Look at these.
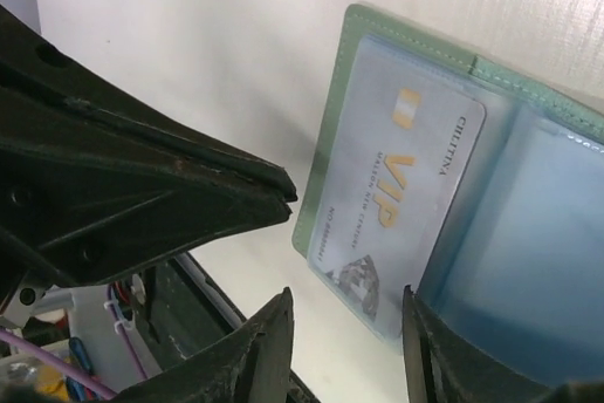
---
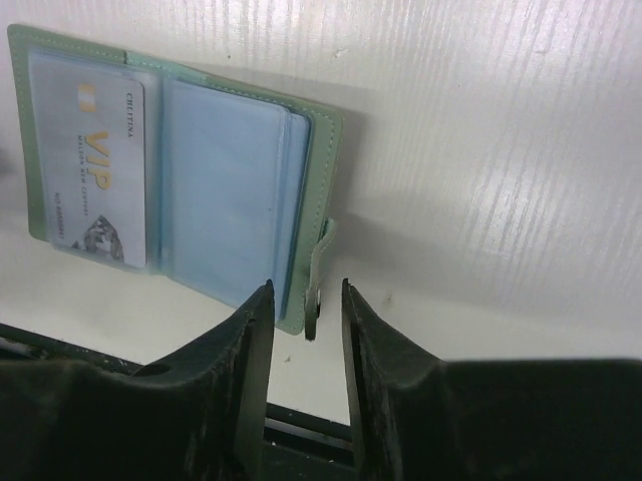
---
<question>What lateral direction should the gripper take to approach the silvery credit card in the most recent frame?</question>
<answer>left</answer>
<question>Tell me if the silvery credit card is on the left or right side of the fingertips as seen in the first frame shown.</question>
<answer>right</answer>
